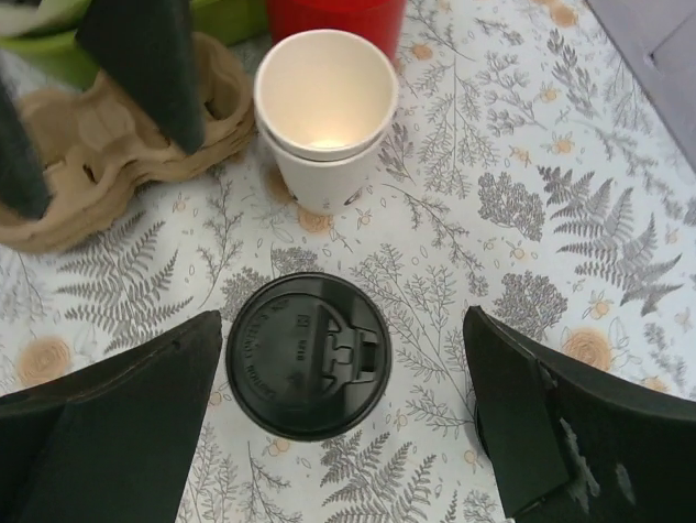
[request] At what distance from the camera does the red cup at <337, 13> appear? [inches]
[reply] Approximately 10.7 inches.
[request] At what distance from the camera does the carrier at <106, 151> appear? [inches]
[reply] Approximately 12.0 inches.
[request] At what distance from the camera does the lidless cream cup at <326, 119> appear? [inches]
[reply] Approximately 10.6 inches.
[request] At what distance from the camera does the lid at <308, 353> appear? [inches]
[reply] Approximately 8.7 inches.
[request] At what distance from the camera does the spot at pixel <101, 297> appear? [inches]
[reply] Approximately 13.5 inches.
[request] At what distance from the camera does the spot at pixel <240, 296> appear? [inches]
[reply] Approximately 13.7 inches.
